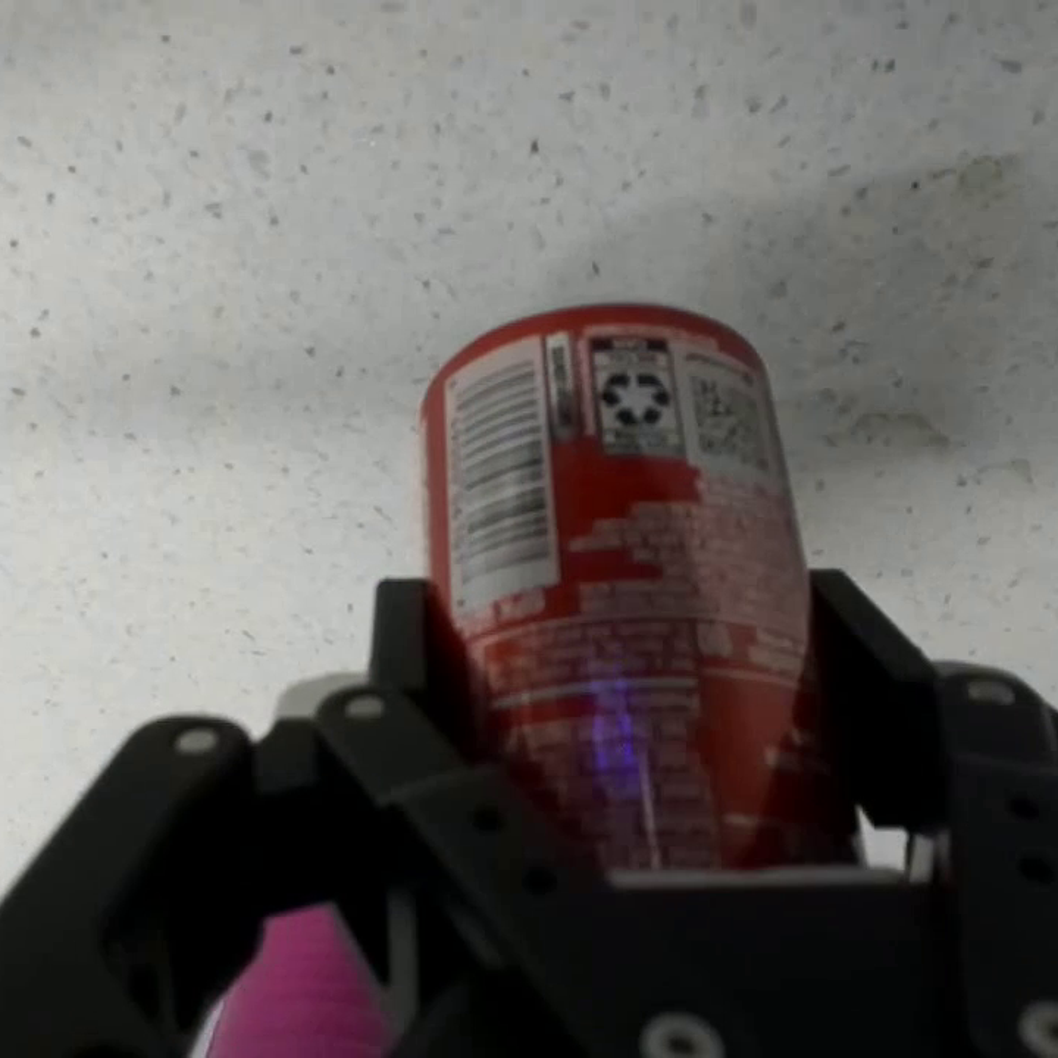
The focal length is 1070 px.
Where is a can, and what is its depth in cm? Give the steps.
Pixel: (616, 541)
Edges: (458, 633), (805, 565)
Size in the image = sqrt((805 - 458)**2 + (633 - 565)**2) = 354 px
Actual size ~ 4.9 cm
Depth = focal length * actual size / size in the image = 1070 * 4.9 / 354 = 14.8 cm
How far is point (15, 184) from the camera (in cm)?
21.7
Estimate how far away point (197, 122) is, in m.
0.20
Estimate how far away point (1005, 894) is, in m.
0.08
